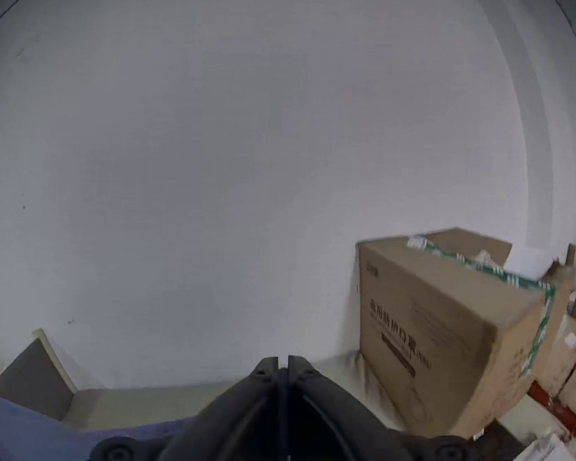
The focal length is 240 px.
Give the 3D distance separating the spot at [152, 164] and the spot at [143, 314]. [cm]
54.1 centimeters
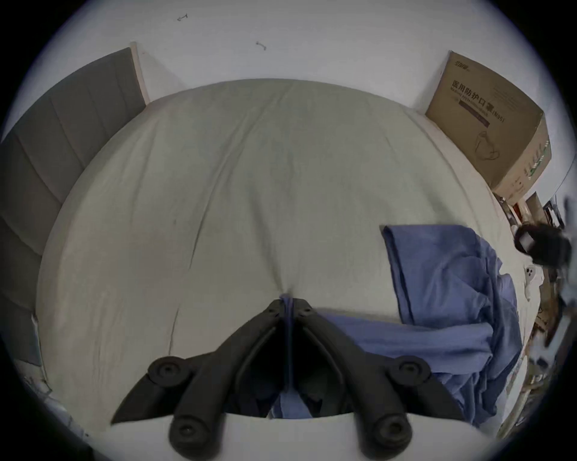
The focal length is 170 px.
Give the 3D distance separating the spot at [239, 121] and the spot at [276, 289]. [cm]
31.9 centimeters
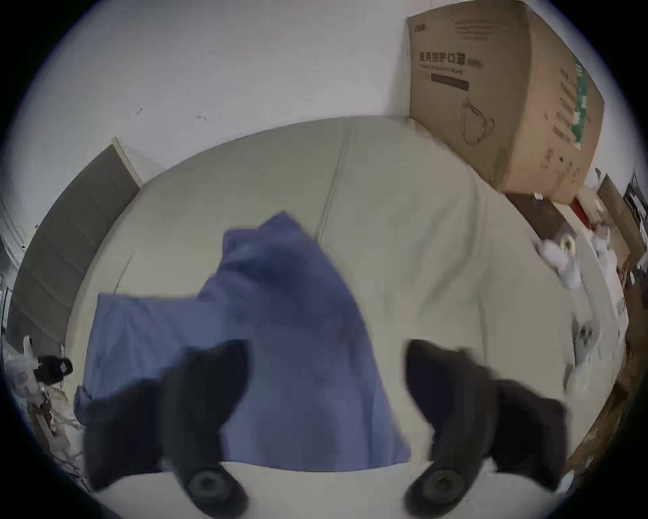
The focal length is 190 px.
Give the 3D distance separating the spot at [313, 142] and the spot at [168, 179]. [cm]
64.7 centimeters
